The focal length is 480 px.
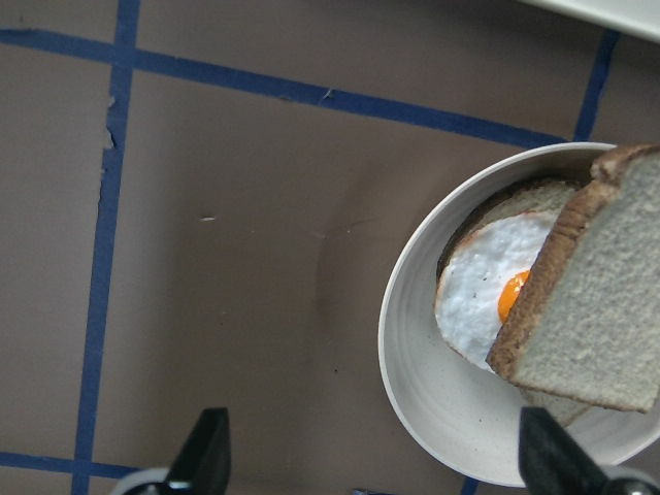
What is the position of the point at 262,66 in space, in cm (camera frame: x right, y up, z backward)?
(-3.5, 9.1, -23.7)

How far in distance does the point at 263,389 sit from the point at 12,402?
141 mm

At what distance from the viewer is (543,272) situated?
225mm

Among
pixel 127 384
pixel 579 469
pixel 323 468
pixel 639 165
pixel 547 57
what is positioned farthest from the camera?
pixel 323 468

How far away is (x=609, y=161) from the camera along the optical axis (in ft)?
0.718

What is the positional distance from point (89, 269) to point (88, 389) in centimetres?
7.1

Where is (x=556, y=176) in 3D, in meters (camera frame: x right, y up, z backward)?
(0.116, 0.038, -0.248)

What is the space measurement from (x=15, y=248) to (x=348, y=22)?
0.675 ft

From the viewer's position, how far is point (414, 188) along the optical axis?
0.847 feet

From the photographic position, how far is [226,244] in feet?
0.845

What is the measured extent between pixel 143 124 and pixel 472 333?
20.0 centimetres

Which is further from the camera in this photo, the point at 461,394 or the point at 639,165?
the point at 461,394

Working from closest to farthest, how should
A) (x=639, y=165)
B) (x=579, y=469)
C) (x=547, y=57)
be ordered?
(x=579, y=469), (x=639, y=165), (x=547, y=57)

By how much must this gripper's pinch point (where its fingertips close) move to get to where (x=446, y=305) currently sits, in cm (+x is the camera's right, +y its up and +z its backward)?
(4.7, 2.8, -8.9)

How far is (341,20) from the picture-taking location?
0.771 feet

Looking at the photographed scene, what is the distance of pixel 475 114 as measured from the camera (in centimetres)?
25.1

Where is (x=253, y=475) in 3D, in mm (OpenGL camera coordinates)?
(-49, -140, -295)

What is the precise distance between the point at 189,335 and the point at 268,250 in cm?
6.7

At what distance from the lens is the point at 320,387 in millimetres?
283

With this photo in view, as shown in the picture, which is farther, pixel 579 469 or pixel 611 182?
pixel 611 182

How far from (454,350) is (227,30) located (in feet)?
0.656

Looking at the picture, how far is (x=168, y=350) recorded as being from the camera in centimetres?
27.0

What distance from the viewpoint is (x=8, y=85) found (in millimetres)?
229

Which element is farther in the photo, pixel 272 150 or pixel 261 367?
pixel 261 367

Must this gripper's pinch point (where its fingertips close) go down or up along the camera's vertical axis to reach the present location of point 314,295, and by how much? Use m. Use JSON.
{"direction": "up", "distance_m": 0.032}

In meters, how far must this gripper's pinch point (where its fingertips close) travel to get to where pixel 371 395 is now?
0.131

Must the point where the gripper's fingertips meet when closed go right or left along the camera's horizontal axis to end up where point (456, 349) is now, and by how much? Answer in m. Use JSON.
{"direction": "right", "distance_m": 0.054}
